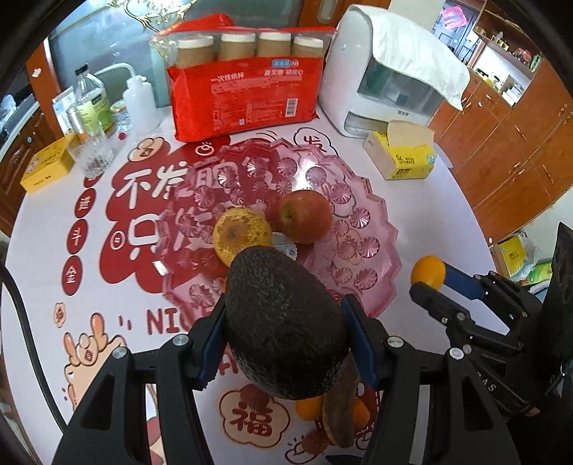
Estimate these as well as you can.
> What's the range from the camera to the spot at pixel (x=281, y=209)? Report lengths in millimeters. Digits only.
260
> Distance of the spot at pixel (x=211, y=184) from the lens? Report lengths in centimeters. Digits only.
26.4
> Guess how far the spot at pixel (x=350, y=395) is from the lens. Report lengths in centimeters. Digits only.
17.7
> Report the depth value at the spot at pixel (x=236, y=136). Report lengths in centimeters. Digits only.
37.5
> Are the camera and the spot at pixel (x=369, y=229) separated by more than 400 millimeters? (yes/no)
No.
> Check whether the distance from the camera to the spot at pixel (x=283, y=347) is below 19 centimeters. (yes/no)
Yes.
